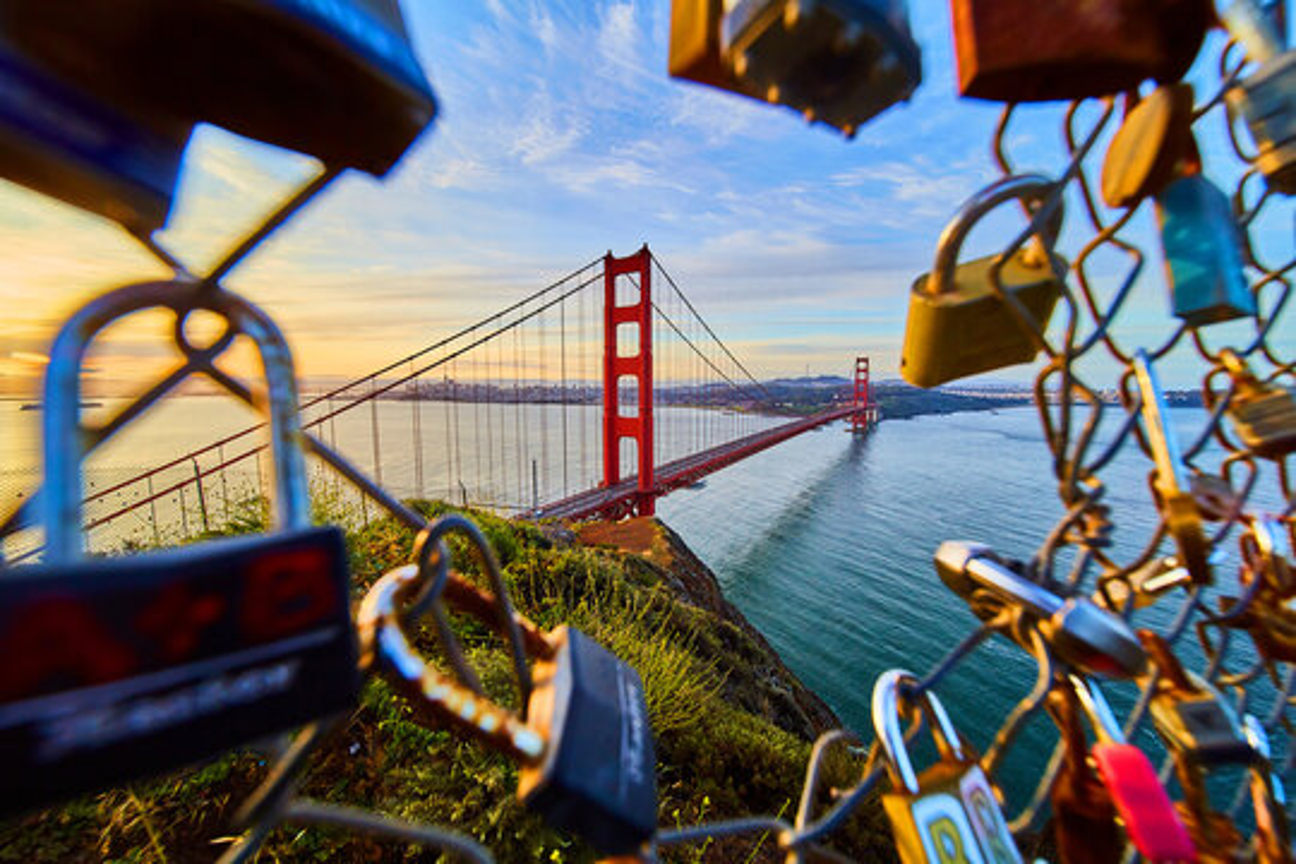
- How far is the gold padlock at 1172,476 from where the picture was taken (mm)?
- 196 mm.
- Quick one: depth of the silver padlock at 1045,610 (mm)?
- 171 mm.
- Is it the blue padlock at 1203,253 or the padlock at 553,728 that's farther from the camera?
- The blue padlock.
- Say the depth of the yellow padlock at 973,298. Report lengths in mm.
- 176 mm.
